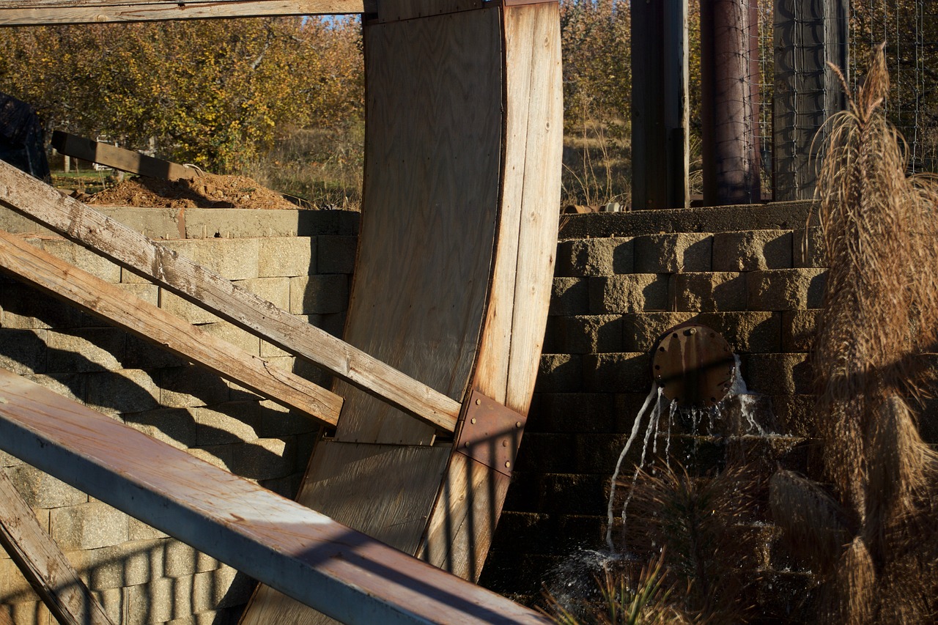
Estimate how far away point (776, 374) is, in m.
4.520
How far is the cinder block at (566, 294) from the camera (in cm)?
534.4
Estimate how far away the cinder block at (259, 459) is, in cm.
481.2
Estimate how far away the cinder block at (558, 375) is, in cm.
521.1
